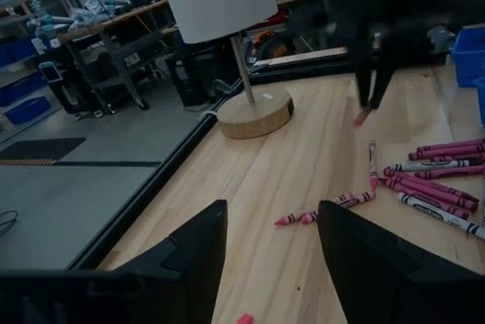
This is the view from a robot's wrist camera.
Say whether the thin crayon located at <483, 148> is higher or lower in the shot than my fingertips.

The thin crayon located at <483, 148> is higher in the shot.

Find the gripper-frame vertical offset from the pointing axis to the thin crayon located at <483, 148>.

Move 37 mm down.

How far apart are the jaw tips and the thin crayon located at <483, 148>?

331 mm, roughly.

